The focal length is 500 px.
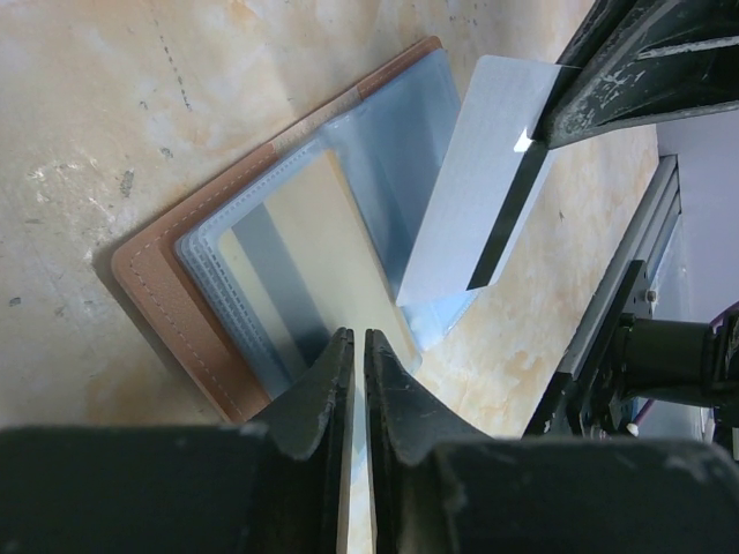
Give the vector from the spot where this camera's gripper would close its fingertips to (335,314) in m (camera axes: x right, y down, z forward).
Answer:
(-0.007, -0.008, 0.001)

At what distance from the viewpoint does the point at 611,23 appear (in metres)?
0.152

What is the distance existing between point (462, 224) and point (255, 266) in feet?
0.247

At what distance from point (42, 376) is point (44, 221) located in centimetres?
3.3

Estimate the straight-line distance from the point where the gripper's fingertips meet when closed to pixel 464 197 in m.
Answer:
0.058

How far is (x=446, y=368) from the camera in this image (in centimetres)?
22.5

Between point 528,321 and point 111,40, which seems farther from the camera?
point 528,321

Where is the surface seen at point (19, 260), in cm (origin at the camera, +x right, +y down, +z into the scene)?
(-7.1, -0.3, 9.9)

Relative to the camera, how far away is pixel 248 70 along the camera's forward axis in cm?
13.9

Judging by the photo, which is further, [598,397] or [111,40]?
[598,397]

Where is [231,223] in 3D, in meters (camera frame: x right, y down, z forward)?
(-0.034, -0.013, 0.122)

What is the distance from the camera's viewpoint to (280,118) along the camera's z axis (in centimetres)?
14.8

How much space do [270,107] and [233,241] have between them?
1.88 inches

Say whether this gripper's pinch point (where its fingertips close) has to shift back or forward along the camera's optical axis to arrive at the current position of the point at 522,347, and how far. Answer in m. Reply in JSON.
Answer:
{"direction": "forward", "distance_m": 0.136}

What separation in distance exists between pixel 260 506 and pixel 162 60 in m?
0.120

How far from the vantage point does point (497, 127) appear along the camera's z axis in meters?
0.150

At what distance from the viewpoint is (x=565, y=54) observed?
156 mm

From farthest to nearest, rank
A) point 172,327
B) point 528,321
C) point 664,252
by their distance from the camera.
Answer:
point 664,252 > point 528,321 > point 172,327

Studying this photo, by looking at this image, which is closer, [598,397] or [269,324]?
[269,324]

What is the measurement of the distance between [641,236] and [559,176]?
0.216 metres

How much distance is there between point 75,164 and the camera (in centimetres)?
10.6

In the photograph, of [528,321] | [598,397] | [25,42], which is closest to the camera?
[25,42]

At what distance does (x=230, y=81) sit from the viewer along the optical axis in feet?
0.442

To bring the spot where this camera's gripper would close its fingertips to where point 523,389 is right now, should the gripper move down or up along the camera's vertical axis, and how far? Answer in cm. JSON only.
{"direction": "down", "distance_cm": 4.6}

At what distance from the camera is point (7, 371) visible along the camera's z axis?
0.098 m

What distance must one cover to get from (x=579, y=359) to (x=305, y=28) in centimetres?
29.3

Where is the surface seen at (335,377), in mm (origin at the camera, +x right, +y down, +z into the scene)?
(-7, 21, 103)
